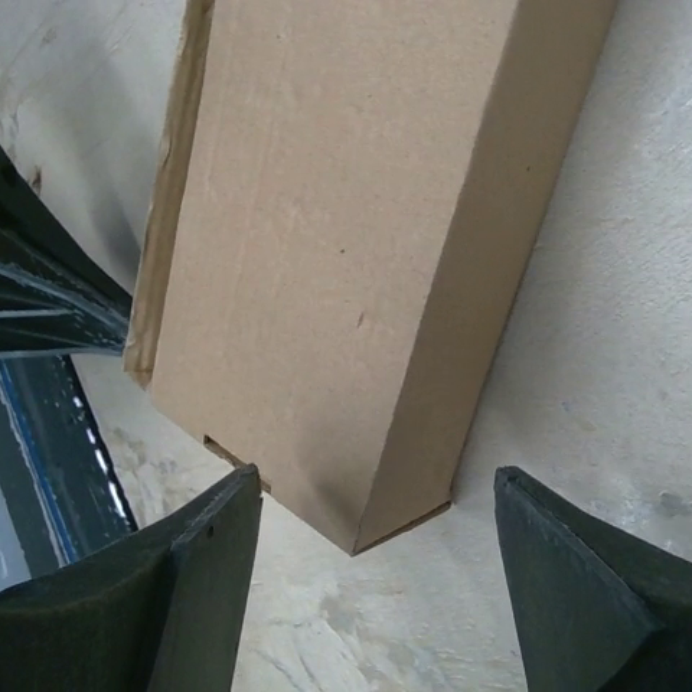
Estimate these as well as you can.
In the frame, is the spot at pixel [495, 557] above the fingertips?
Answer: No.
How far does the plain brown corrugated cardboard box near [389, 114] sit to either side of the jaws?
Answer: 3 millimetres right, approximately.
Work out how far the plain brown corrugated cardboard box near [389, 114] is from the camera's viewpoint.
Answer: Depth: 137 millimetres.
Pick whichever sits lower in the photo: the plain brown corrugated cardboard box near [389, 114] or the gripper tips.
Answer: In the photo, the gripper tips appear lower than the plain brown corrugated cardboard box near [389, 114].
